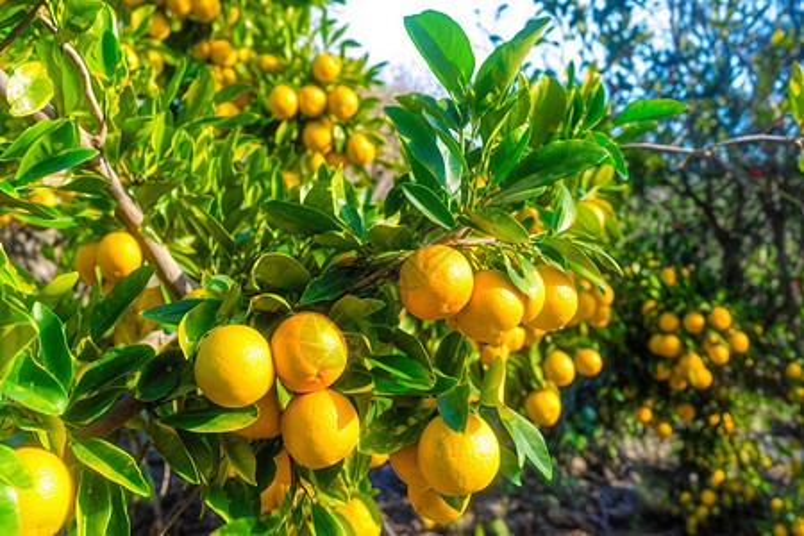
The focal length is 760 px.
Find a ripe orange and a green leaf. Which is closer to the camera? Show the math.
Ripe orange: at (234, 365), depth ≈ 47.0 cm
Green leaf: at (552, 165), depth ≈ 52.6 cm
Compare the depths: 47.0 < 52.6
Answer: ripe orange
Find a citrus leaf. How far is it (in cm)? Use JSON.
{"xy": [111, 463], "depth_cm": 47.4}
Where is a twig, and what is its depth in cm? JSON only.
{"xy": [83, 81], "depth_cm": 58.2}
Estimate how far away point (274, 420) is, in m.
0.54
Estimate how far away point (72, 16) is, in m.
0.55
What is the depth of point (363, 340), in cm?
54.7
